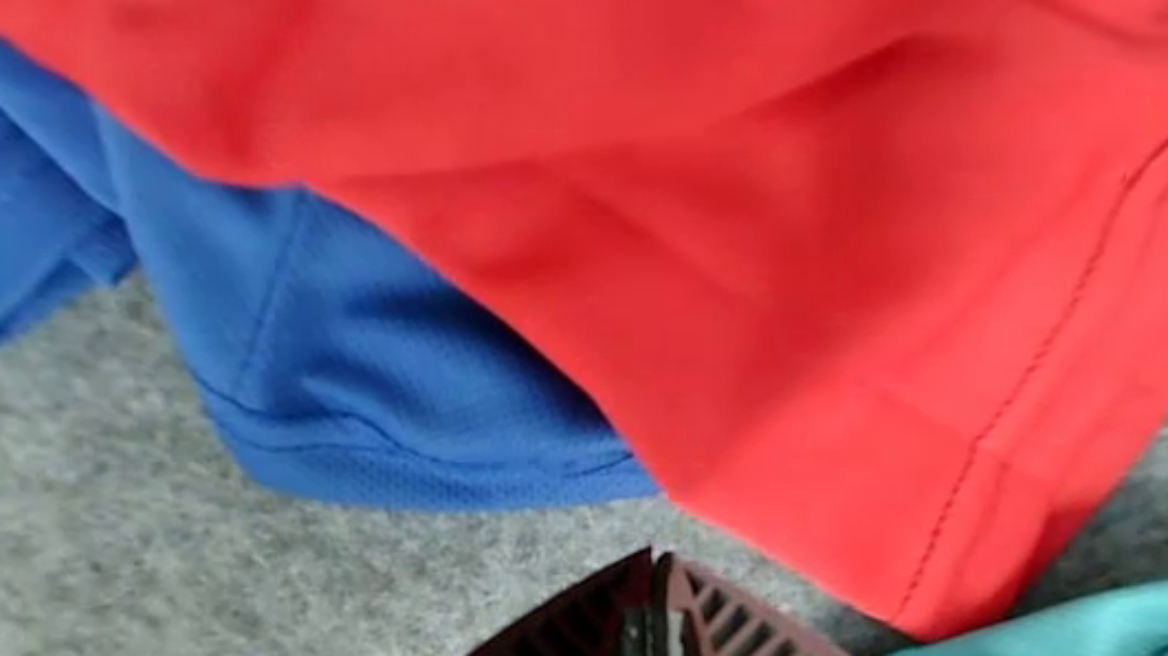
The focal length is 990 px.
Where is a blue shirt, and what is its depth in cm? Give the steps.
Location: (377, 390)
Endpoints: (229, 447), (354, 219)
Apparent size = √((354 - 229)² + (447 - 219)²) = 260 px
True size ≈ 3.7 cm
Depth = focal length · true size / apparent size = 990 · 3.7 / 260 = 14.1 cm
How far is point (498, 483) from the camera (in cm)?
14.7
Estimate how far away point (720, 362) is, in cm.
14.0
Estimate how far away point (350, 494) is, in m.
0.146
